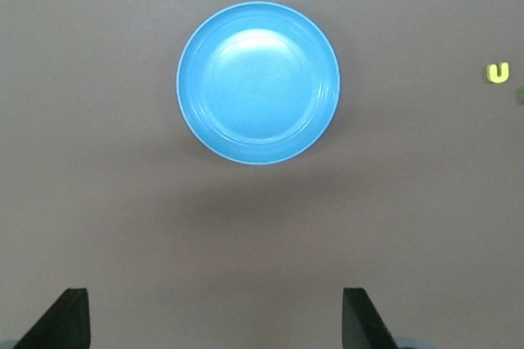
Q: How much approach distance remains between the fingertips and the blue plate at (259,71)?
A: 15.1 in
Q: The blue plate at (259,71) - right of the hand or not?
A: yes
